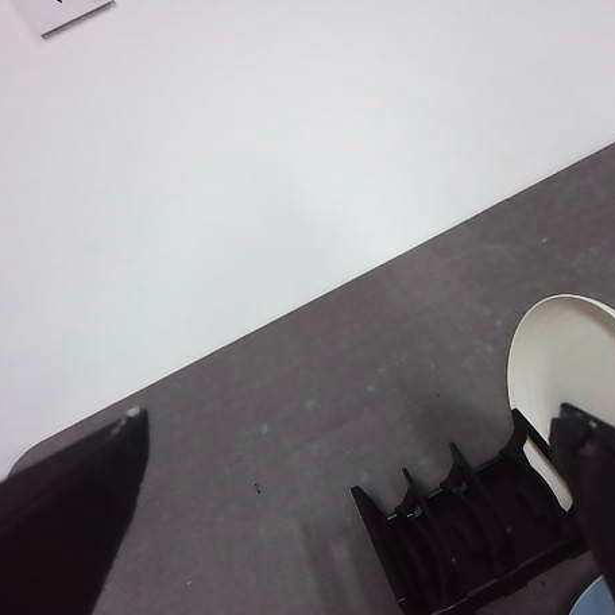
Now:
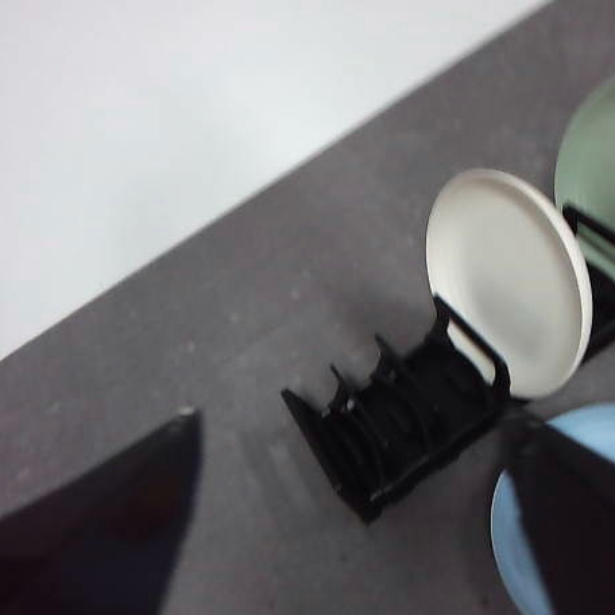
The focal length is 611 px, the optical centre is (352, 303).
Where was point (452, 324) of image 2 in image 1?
[529, 441]
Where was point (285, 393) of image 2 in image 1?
[354, 489]
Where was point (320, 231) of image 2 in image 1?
[400, 329]
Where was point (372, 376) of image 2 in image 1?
[442, 485]
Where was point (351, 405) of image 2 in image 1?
[418, 512]
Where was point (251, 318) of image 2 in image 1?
[325, 408]
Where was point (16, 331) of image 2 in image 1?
[105, 393]
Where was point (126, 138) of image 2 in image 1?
[232, 227]
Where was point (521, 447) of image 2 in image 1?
on the gripper
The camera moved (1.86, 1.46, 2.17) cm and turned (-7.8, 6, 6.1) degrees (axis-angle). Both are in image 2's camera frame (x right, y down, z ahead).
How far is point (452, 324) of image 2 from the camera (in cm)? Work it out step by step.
Same point in image 1: (529, 441)
Lens distortion: small
Corrected for the turn = (529, 441) rotated by (7.8, -6, -6.1) degrees = (467, 338)
Parallax in x = 467 - 452 = 15 px
Pixels from centre = 467 - 352 = 115 px
Depth = (focal length * move right - pixels from centre * move ahead) / parallax = (611 * 1.86 - 115 * 2.17) / 15 = (1136.46 - 249.55) / 15 = 886.91 / 15 = 59.1 cm
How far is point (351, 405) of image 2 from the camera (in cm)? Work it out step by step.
Same point in image 1: (418, 512)
Lens distortion: small
Corrected for the turn = (418, 512) rotated by (7.8, -6, -6.1) degrees = (369, 417)
Parallax in x = 369 - 351 = 18 px
Pixels from centre = 369 - 352 = 17 px
Depth = (focal length * move right - pixels from centre * move ahead) / parallax = (611 * 1.86 - 17 * 2.17) / 18 = (1136.46 - 36.89) / 18 = 1099.57 / 18 = 61.1 cm
